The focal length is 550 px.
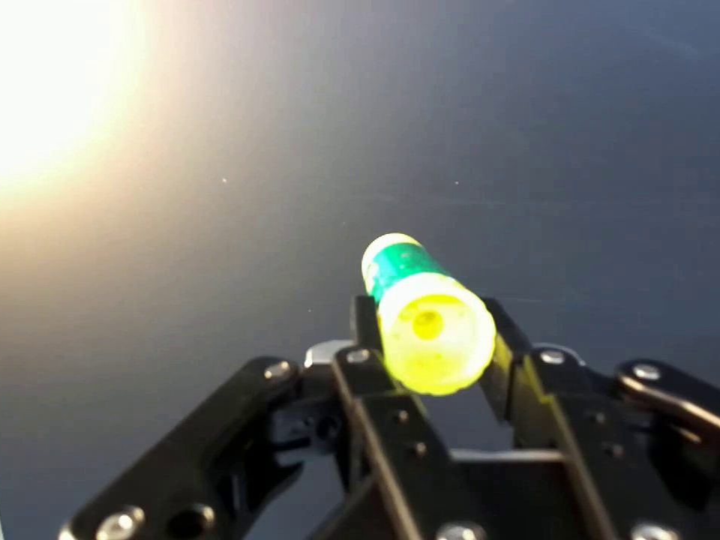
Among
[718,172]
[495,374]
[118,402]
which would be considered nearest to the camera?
[495,374]

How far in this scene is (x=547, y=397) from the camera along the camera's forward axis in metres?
0.11

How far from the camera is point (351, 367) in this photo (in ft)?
0.41

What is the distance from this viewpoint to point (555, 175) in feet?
1.07

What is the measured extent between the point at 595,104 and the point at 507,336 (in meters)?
0.22

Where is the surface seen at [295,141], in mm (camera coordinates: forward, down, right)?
(330, -78, -39)

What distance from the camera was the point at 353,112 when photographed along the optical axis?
324 mm

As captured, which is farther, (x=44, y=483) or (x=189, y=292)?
(x=44, y=483)

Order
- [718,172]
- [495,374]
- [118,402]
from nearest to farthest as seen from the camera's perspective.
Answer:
[495,374]
[718,172]
[118,402]

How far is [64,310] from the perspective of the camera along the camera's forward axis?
366mm

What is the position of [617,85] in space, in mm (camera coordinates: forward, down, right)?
(313, -102, 141)

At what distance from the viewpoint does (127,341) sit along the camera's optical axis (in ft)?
1.21

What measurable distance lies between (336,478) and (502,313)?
0.27 metres

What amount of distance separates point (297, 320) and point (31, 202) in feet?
0.63

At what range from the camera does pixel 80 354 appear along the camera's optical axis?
0.37 m

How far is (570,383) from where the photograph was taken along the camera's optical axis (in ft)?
0.39

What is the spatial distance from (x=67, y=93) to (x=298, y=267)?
0.18 meters

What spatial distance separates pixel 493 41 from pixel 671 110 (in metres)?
0.10

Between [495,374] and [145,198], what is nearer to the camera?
[495,374]

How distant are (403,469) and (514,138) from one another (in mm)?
273

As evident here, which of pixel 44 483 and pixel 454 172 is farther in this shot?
pixel 44 483

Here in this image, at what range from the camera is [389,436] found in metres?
0.09

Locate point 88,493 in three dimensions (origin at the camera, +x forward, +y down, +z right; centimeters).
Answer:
(40.2, 16.8, -20.4)
